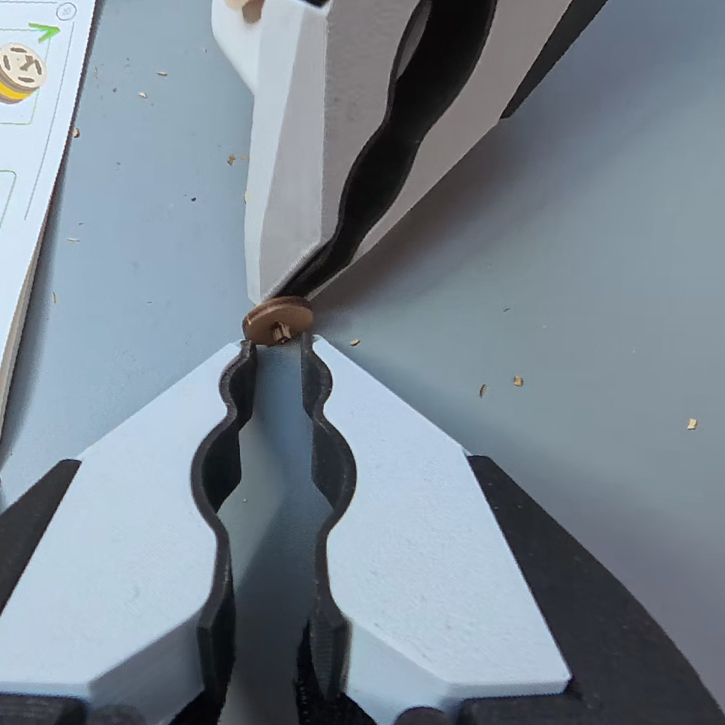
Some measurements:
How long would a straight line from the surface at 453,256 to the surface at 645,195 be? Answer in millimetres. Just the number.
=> 54
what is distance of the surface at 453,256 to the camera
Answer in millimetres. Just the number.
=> 166
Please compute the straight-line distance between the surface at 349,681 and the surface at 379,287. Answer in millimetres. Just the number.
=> 108
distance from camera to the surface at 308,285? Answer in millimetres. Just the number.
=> 146
